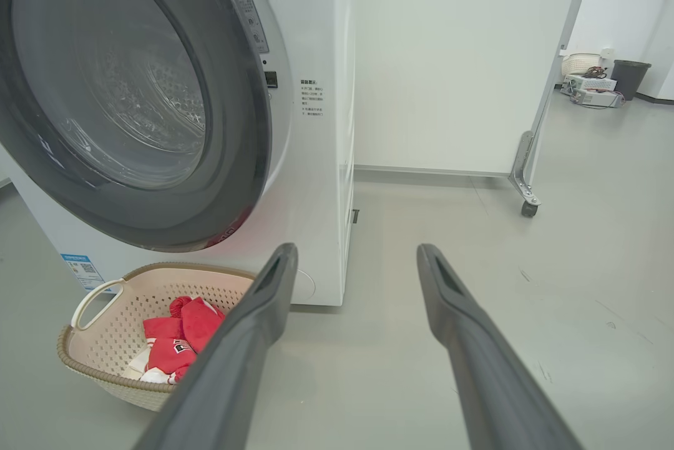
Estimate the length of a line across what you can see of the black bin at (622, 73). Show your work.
Physical span ≈ 23.1 cm
Edge pixels: (613, 68), (640, 83)
Span in the image = √((640 - 613)² + (83 - 68)²) = 31 px
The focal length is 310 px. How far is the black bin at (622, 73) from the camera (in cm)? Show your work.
Distance from the camera = focal length · physical span / span in the image = 310 · 23.1 / 31 = 231.0 cm
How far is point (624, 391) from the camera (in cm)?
49.8
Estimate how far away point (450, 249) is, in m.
0.82
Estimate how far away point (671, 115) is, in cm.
201.5
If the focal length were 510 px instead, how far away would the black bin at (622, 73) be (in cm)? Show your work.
Distance from the camera = focal length · physical span / span in the image = 510 · 23.1 / 31 = 380.0 cm
